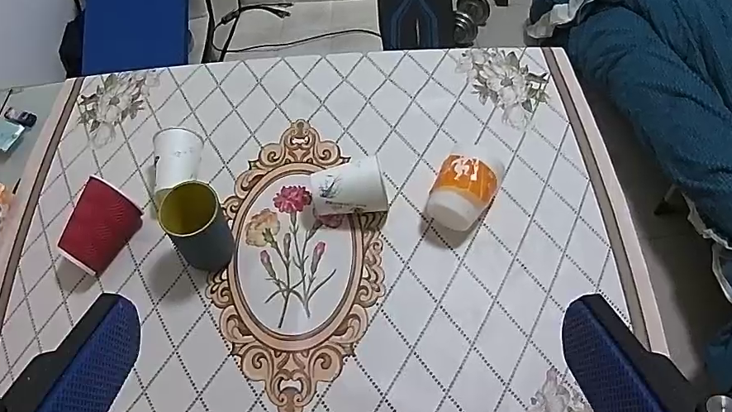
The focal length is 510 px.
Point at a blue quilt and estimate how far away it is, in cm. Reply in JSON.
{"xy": [691, 95], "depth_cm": 122.2}
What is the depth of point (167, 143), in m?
0.66
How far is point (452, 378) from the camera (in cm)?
51.7
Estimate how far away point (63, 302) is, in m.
0.58
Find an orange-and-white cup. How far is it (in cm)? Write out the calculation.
Position in the image: (471, 174)
Edge pixels: (447, 228), (484, 145)
Apparent span = sqrt((484 - 447)^2 + (228 - 145)^2) = 91 px
Actual span: about 11.2 cm
Distance = focal length * actual span / apparent span = 510 * 11.2 / 91 = 62.8 cm
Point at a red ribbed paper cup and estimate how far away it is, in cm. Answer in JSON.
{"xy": [104, 218], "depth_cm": 58.8}
